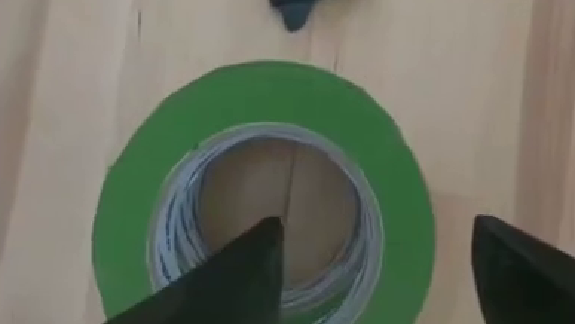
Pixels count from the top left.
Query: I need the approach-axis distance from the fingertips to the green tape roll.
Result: 2.8 in more.
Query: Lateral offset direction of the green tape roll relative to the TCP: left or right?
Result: Pretty sure it's left.
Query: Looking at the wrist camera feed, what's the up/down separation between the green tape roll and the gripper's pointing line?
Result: A correction of 0.7 in up.
